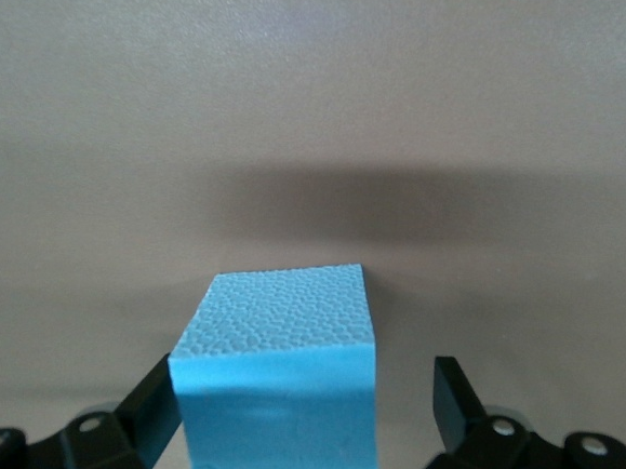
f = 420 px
fingertip-to-blue block displacement = left by 0.008m, up by 0.026m, back by 0.049m
